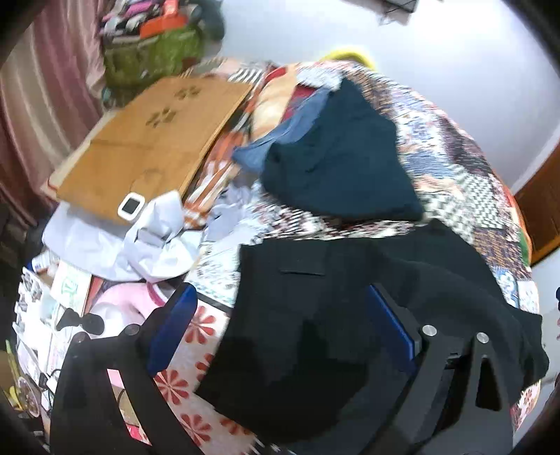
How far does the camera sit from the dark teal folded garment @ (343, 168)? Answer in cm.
32.5

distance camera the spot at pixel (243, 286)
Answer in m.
0.197

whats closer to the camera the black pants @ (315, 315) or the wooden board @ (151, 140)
black pants

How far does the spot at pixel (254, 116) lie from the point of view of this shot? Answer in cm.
43.0

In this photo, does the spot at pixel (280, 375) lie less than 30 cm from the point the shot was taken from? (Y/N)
Y.

